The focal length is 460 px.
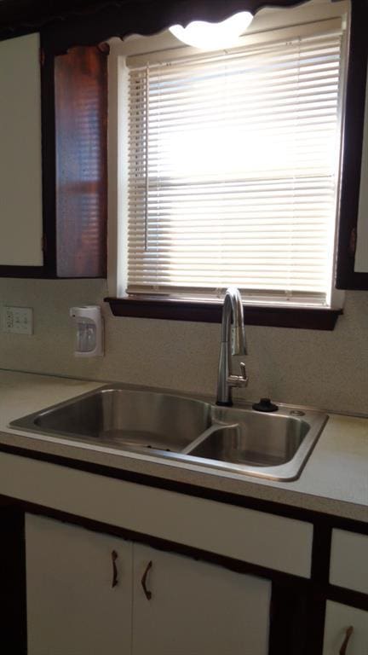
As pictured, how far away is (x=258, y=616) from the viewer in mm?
1009

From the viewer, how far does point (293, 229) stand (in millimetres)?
1490

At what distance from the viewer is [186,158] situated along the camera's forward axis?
1.63m

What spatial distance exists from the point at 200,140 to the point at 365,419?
42.0 inches

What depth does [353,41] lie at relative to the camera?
1124mm

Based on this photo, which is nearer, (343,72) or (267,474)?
(267,474)

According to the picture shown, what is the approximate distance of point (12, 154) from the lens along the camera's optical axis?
155 cm

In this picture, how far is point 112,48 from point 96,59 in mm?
78

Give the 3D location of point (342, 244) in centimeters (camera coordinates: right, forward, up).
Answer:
(41, 119, 21)

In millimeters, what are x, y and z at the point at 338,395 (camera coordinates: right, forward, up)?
(484, 1442, -212)

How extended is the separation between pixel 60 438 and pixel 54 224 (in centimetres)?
71

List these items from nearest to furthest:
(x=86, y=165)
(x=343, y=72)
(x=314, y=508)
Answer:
(x=314, y=508) → (x=343, y=72) → (x=86, y=165)

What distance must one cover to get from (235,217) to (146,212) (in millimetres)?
350

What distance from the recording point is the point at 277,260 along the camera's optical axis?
1524mm

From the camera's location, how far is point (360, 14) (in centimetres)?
111

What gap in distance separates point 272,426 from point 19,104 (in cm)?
133

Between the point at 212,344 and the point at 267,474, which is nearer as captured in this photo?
the point at 267,474

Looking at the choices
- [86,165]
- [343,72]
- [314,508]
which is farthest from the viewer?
[86,165]

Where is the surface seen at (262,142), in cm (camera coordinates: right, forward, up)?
(26, 151, 61)

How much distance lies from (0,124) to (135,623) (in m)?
1.56

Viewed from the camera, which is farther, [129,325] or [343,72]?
[129,325]

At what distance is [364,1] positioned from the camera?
110 cm

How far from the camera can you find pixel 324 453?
3.66 feet
